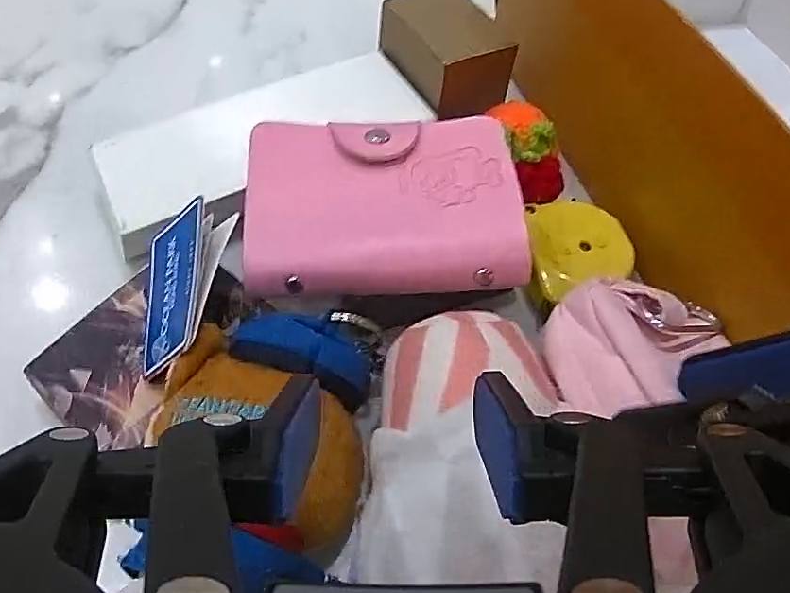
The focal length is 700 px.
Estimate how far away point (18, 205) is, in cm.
29.3
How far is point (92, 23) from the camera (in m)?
0.388
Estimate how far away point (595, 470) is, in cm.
8.3
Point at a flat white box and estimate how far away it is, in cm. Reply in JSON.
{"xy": [210, 156], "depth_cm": 28.8}
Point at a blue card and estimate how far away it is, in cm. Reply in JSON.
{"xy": [173, 288], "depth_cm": 22.4}
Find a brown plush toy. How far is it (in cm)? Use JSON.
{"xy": [247, 393], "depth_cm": 18.8}
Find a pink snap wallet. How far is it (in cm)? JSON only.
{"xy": [386, 203], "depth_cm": 24.5}
